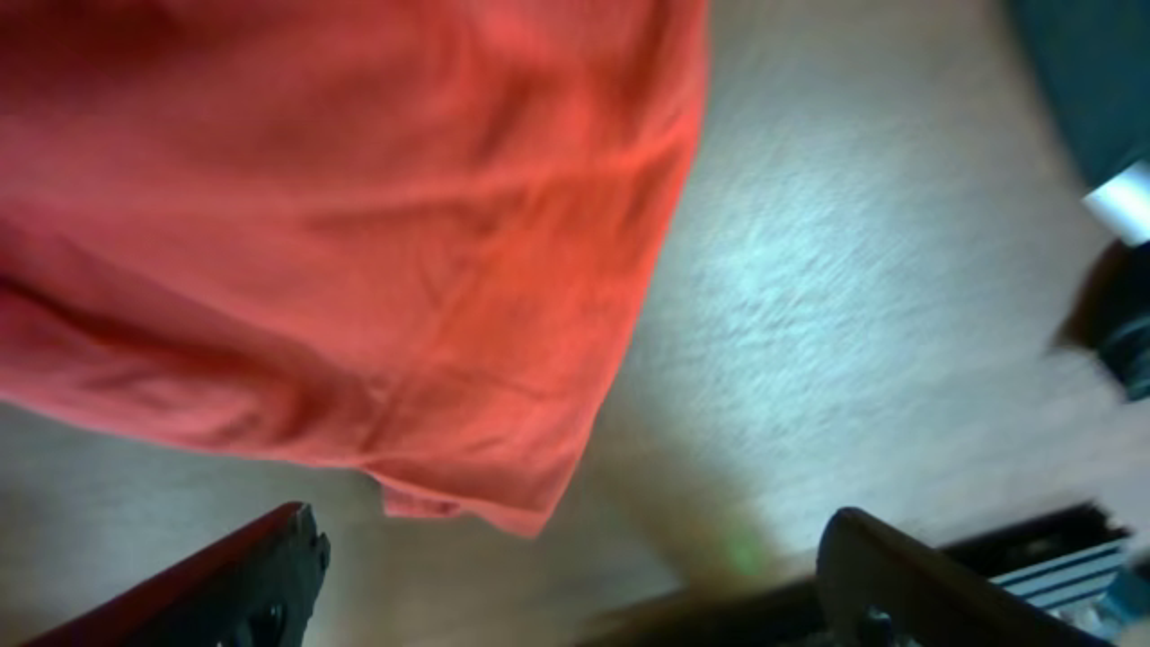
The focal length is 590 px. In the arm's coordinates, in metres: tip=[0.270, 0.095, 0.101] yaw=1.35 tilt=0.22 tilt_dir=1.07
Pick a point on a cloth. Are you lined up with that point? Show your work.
Cloth: pixel (342, 189)
Spot straight below the gripper: (502, 279)
Error right in the picture: about -0.043 m
Error up in the picture: about 0.031 m
Picture right, in the arm's axes = (cos(yaw), sin(yaw)) = (cos(1.35), sin(1.35)) = (0.219, 0.976)
Picture up, in the arm's axes = (-sin(yaw), cos(yaw)) = (-0.976, 0.219)
Move = error right * picture right + error up * picture up = -0.043 * (0.219, 0.976) + 0.031 * (-0.976, 0.219) = (-0.040, -0.035) m
New position = tip + move = (0.270, 0.095) + (-0.040, -0.035) = (0.230, 0.060) m
Distance to move = sqrt((-0.040)^2 + (-0.035)^2) = 0.053 m
Lined up (within 0.02 m)? 0.053 >= 0.02, so no
